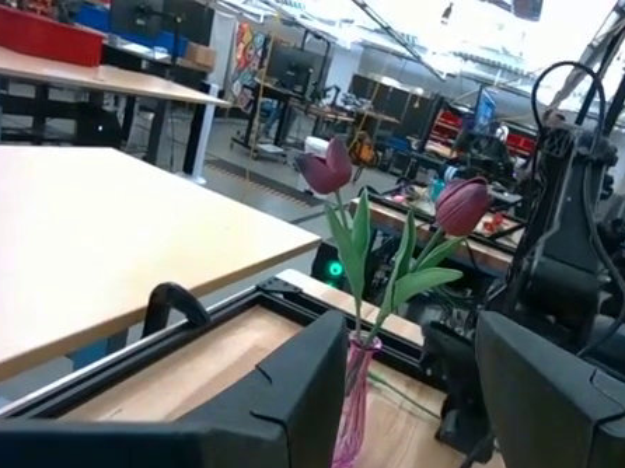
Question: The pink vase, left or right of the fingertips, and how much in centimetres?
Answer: left by 3.8

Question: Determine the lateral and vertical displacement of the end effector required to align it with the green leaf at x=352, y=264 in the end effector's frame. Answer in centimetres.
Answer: left by 3.3 and down by 9.9

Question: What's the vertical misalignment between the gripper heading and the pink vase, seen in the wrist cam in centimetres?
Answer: down by 28.4

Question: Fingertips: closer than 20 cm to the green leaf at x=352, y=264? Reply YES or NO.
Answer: NO

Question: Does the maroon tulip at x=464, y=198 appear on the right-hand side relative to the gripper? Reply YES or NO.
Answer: YES

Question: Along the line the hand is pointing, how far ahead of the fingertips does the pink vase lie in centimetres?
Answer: 27.9

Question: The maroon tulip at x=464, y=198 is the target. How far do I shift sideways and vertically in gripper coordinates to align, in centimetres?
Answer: right by 5.7 and down by 2.2

